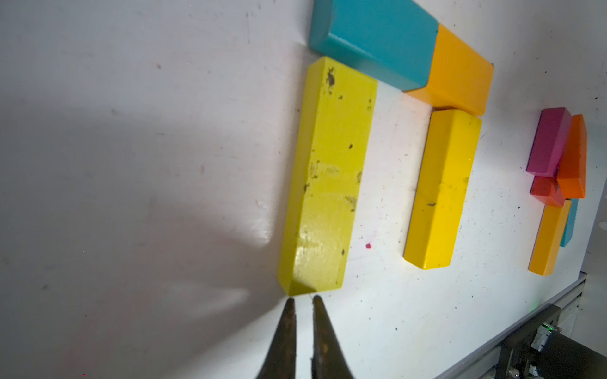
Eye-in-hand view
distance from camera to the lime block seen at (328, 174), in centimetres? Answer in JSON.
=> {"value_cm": 8.5}
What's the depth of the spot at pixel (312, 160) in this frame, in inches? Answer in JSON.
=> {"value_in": 3.2}
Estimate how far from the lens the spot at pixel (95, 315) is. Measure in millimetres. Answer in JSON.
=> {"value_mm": 68}
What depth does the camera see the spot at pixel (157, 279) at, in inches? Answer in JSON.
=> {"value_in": 3.0}
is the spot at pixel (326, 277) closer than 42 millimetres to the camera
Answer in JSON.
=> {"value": false}
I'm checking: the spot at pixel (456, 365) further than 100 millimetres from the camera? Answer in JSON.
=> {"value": true}
